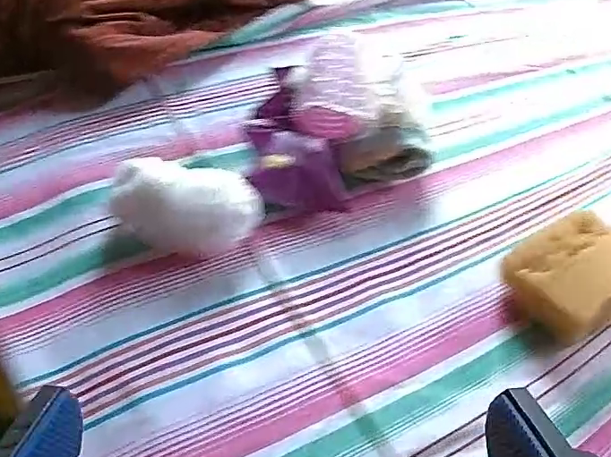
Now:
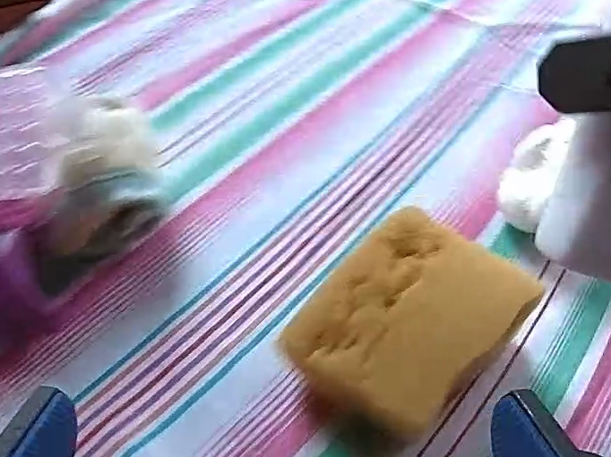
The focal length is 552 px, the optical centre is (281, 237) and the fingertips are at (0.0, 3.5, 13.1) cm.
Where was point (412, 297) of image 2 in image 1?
[586, 255]
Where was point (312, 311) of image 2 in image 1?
[531, 244]
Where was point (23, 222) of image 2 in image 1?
[332, 135]
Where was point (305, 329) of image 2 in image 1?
[519, 256]
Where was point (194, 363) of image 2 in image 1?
[437, 262]
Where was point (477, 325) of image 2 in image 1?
out of view
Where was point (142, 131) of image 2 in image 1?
[427, 109]
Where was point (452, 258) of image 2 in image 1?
out of view
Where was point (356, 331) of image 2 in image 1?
[550, 264]
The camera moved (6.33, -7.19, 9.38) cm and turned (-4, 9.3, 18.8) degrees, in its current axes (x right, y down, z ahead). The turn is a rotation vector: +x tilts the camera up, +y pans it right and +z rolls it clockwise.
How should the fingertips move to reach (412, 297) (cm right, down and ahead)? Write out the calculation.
Match in image 1: (586, 255)
Lens distortion: too large to triangulate
Estimated depth ~ 17.4 cm
Right of the camera = (x - centre x) * depth / focal length = (412 - 281) * 17.4 / 552 = 4.1 cm
Down from the camera = (y - centre y) * depth / focal length = (297 - 237) * 17.4 / 552 = 1.9 cm
Offset = (right, down, depth) - fingertips = (4.1, 1.9, 17.4) - (0.0, 3.5, 13.1) = (4.1, -1.6, 4.3) cm
If I closed now, would that point be between the fingertips? no
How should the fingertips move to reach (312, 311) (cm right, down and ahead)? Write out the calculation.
Match in image 1: (531, 244)
Lens distortion: large, but it mostly cancels out here
Without the rotation = (531, 244) rotated by (4, -9.3, -18.8) degrees = (416, 144)
Disparity in y = 144 - 311 = -167 px
Pixels from centre = 144 - 237 = -93 px
Depth = (focal length * move down - pixels from centre * move ahead) / disparity = (552 * (-7.19) - (-93) * 9.38) / (-167) = (-3968.88 - (-872.34)) / (-167) = -3096.54 / (-167) = 18.5 cm
Right of the camera = (x - centre x) * depth / focal length = (312 - 281) * 18.5 / 552 = 1.0 cm
Down from the camera = (y - centre y) * depth / focal length = (311 - 237) * 18.5 / 552 = 2.5 cm
Offset = (right, down, depth) - fingertips = (1.0, 2.5, 18.5) - (0.0, 3.5, 13.1) = (1.0, -1.0, 5.4) cm
If I closed now, would that point be between the fingertips? no
